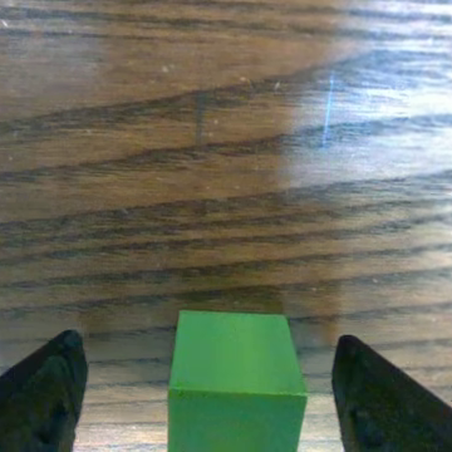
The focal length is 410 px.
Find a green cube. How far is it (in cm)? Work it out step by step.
Position in the image: (236, 391)
Endpoints: (170, 381), (303, 381)
Span in the image = 303 - 170 = 133 px
True span: about 2.6 cm
Depth = focal length * true span / span in the image = 410 * 2.6 / 133 = 8.0 cm
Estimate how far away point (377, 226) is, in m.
0.09
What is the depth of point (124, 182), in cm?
8.7
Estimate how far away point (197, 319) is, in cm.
9.5
